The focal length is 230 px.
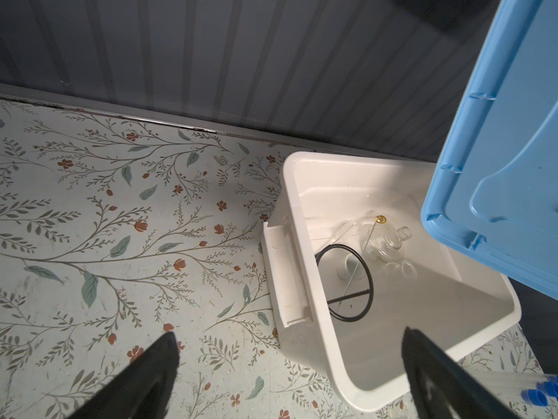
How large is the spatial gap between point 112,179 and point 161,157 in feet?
0.248

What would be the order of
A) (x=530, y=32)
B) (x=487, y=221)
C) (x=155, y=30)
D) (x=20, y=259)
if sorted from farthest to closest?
(x=155, y=30), (x=20, y=259), (x=487, y=221), (x=530, y=32)

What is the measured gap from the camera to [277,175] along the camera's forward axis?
0.470 metres

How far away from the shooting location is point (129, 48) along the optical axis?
0.357m

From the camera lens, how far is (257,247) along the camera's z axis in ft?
1.278

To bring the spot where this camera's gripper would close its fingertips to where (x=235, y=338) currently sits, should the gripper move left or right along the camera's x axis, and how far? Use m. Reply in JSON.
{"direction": "left", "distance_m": 0.062}

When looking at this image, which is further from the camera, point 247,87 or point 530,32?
point 247,87

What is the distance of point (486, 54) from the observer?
189mm

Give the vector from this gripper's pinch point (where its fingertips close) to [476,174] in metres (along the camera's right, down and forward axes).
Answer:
(0.203, -0.085, 0.140)

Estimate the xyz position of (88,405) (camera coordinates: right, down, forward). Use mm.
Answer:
(-49, 47, 63)

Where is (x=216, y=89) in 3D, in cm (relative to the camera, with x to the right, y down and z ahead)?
(-11.2, -20.2, 43.3)

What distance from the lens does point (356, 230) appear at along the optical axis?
0.477 m

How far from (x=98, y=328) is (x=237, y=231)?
0.200 meters

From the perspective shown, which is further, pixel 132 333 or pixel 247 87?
pixel 247 87

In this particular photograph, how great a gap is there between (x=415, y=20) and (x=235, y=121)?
357 millimetres

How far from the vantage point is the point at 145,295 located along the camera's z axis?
30.7 cm

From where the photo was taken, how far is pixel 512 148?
0.204m

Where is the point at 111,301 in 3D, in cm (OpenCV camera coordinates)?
(-20.0, 10.3, 29.2)

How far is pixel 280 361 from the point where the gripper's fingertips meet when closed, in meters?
0.279

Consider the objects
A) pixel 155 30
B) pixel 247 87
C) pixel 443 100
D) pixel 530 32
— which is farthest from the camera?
pixel 443 100

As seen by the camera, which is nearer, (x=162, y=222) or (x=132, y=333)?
(x=132, y=333)

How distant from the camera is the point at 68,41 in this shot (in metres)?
0.339

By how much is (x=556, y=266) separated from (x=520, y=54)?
185mm

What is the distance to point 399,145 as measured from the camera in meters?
0.662

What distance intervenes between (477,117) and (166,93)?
456 mm

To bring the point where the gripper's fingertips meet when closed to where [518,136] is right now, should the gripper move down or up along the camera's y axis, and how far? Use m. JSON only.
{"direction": "up", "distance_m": 0.112}

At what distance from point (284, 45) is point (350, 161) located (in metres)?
0.222
